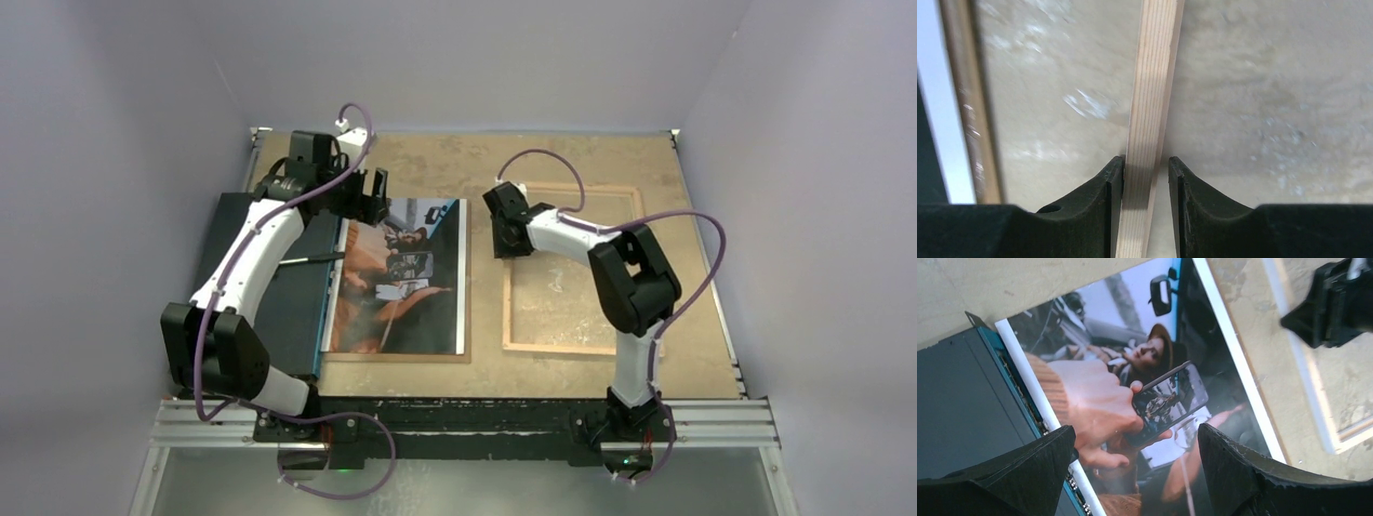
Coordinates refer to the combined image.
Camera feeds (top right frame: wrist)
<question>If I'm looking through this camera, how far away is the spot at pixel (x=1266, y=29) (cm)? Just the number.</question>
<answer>12.8</answer>
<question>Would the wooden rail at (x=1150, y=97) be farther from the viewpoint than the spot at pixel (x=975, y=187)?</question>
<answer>no</answer>
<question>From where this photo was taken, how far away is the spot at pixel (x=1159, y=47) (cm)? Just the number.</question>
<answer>12.1</answer>
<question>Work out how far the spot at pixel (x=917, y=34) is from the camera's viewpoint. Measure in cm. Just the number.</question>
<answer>12.1</answer>
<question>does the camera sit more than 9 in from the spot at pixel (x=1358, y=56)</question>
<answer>no</answer>
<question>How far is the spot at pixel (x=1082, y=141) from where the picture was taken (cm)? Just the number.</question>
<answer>14.7</answer>
